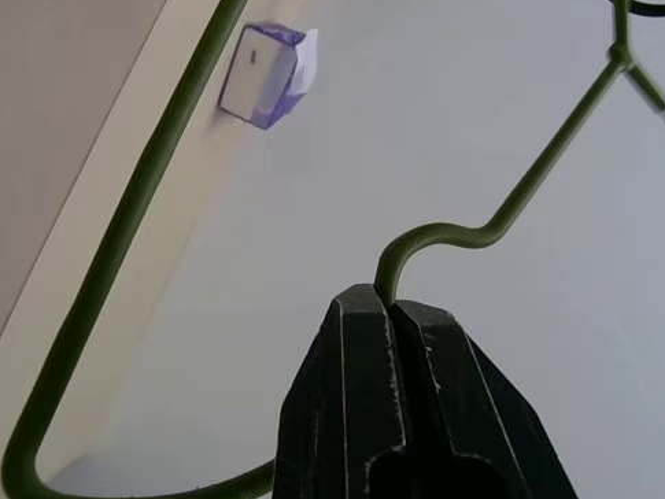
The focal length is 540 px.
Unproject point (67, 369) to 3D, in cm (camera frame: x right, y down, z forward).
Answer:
(-3.9, 1.8, 8.0)

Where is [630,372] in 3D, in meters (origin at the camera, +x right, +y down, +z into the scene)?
(0.384, 0.158, 0.673)

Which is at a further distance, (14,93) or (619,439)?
(619,439)

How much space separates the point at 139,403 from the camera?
67.8cm

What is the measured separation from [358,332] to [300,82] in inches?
20.25

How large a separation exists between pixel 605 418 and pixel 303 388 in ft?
2.370

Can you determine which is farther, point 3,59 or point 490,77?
point 490,77

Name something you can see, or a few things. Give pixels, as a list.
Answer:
- wire (133,228)

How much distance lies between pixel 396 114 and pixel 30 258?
19.96 inches

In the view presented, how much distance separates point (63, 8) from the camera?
265 mm

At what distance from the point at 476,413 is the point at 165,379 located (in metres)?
0.678

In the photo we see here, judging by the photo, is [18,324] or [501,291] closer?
[18,324]

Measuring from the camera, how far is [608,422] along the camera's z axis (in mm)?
667

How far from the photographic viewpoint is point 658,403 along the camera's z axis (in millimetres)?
674

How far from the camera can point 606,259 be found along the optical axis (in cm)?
67.8

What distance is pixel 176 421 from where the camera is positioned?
0.680 m

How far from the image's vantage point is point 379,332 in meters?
0.074

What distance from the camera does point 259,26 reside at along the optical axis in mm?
521
